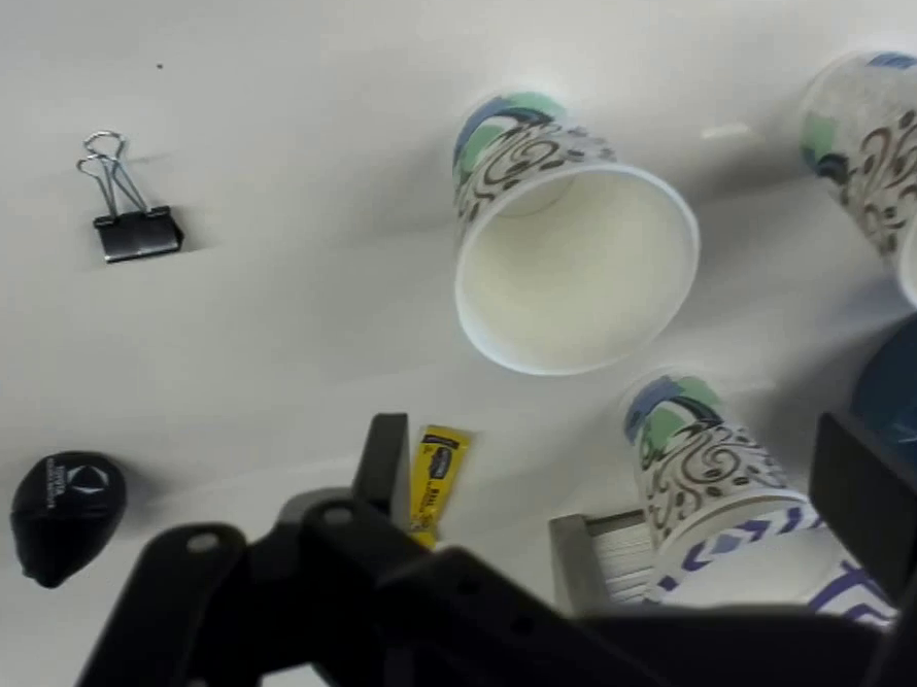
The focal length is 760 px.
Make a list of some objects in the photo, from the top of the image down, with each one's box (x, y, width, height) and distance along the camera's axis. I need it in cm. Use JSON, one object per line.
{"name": "black binder clip", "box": [76, 131, 108, 133], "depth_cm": 34.0}
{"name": "patterned paper cup", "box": [620, 372, 186, 177], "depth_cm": 38.0}

